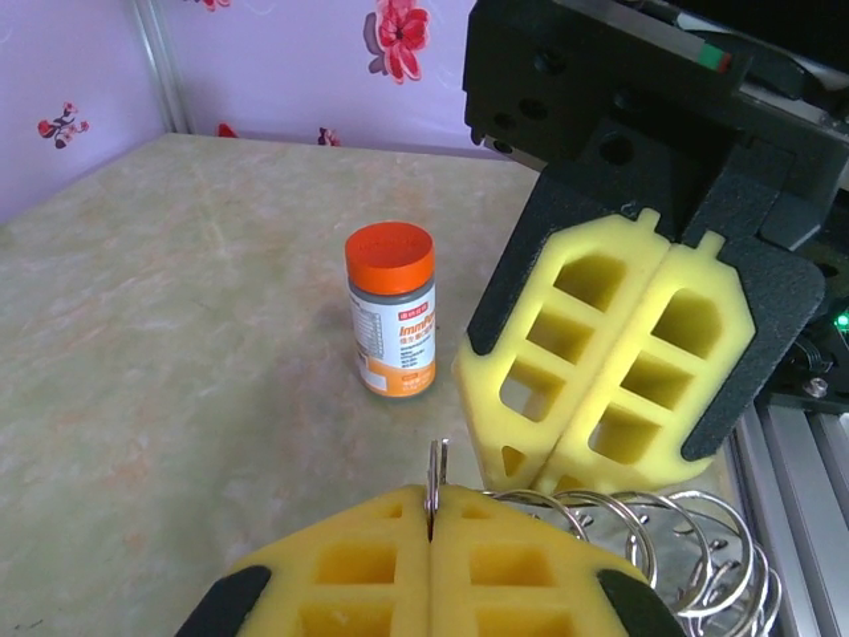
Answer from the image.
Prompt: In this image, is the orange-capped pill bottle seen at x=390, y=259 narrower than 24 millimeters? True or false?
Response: false

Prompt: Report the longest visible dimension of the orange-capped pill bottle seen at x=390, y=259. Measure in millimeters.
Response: 113 millimeters

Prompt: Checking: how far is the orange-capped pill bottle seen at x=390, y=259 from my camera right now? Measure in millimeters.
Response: 292 millimeters

